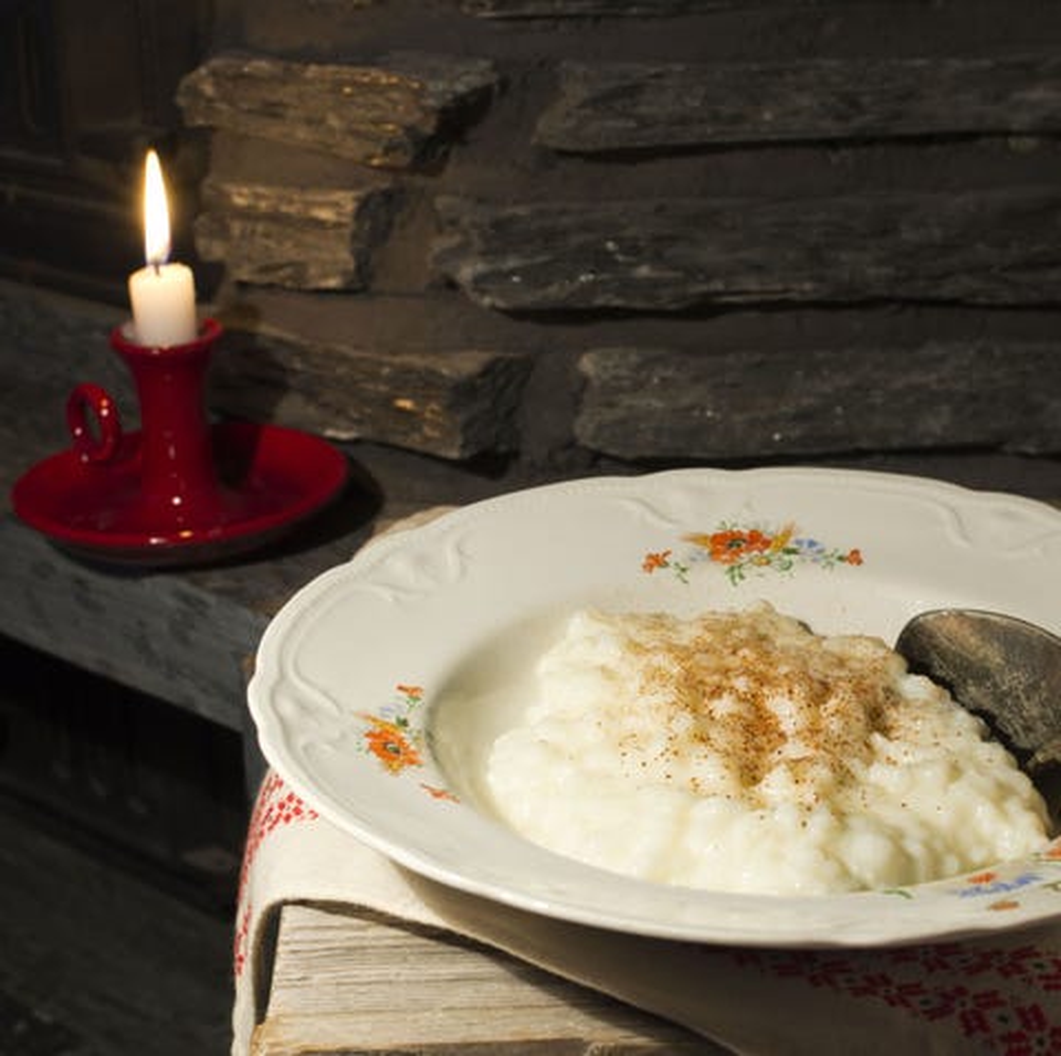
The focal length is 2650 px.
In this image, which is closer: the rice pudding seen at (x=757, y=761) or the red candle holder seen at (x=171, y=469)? the rice pudding
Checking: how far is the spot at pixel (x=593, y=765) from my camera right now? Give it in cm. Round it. 74 centimetres
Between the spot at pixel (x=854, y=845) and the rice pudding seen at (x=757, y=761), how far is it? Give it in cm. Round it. 5 centimetres
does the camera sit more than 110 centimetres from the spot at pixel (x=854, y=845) no
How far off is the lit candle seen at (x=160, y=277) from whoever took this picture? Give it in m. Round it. 0.96 metres
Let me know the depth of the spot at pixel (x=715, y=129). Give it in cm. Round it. 97 centimetres
